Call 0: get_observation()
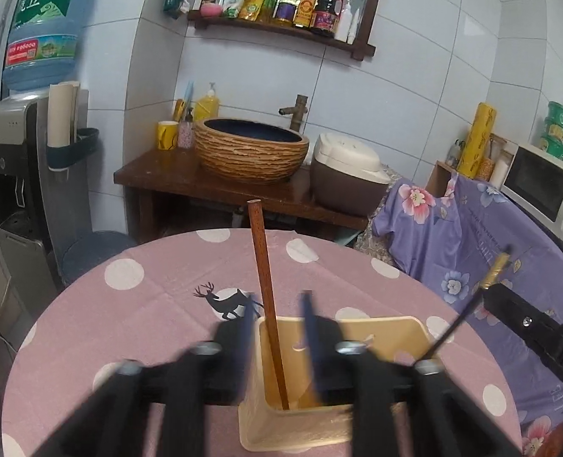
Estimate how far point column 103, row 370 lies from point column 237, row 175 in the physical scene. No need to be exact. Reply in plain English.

The direct distance between point column 237, row 175 and point column 103, row 370 works out to 617 millimetres.

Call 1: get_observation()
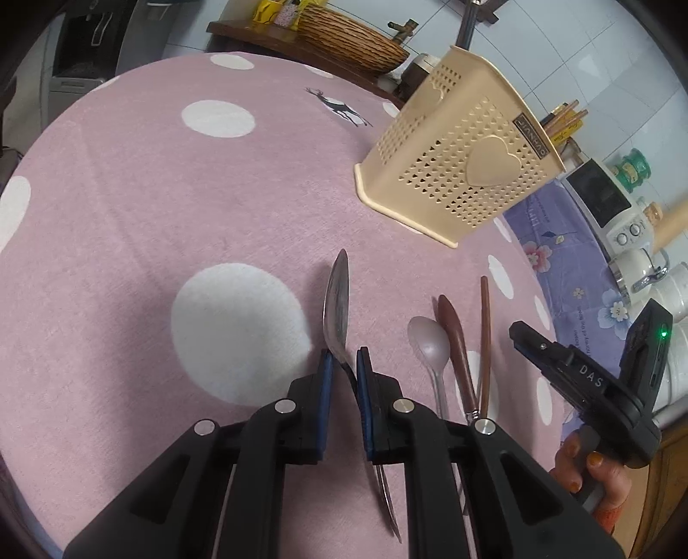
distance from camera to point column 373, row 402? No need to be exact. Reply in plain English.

The estimated depth of point column 373, row 402 from the camera is 81 millimetres.

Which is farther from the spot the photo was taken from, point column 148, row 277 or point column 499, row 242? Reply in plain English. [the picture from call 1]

Seen from the camera, of point column 148, row 277 and point column 499, row 242 the further one is point column 499, row 242.

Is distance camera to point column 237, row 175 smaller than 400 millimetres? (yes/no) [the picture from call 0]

no

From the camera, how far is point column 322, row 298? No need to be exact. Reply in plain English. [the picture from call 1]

The z-distance from the camera to point column 322, row 298 is 148 millimetres.

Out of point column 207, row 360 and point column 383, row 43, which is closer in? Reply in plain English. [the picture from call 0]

Of point column 207, row 360 and point column 383, row 43, the one in front from the camera's view is point column 207, row 360.

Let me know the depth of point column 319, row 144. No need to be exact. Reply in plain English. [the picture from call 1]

The camera is separated from point column 319, row 144 by 228 millimetres.

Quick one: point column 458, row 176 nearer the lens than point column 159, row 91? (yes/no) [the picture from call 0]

no

